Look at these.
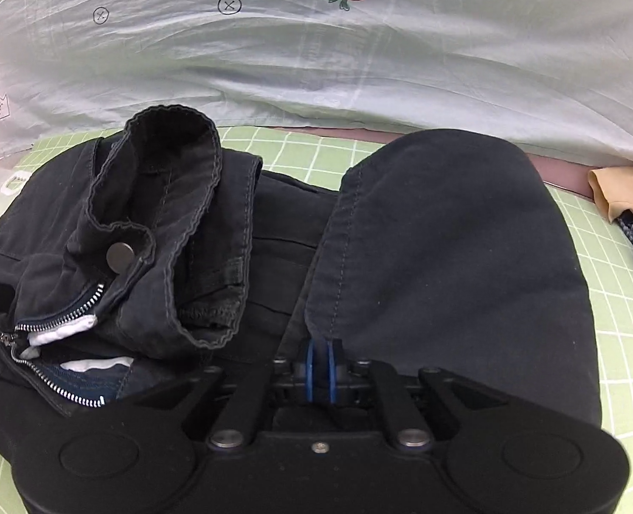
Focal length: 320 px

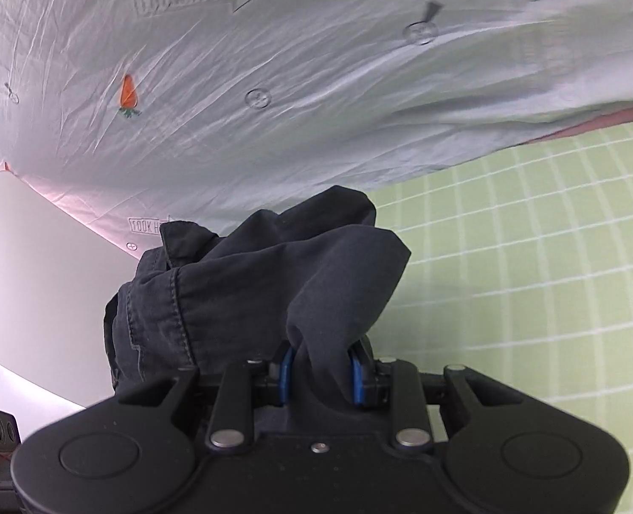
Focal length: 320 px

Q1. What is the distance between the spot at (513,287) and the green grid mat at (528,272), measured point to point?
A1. 19 millimetres.

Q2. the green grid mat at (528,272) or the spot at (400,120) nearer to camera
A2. The green grid mat at (528,272).

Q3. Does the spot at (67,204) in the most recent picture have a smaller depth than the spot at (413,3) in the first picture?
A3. No.

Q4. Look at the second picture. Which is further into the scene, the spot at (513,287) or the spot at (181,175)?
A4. The spot at (181,175).

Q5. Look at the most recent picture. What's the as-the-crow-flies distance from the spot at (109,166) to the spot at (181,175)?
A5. 144 millimetres.

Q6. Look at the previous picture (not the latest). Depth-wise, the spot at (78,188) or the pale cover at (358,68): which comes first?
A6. The spot at (78,188).

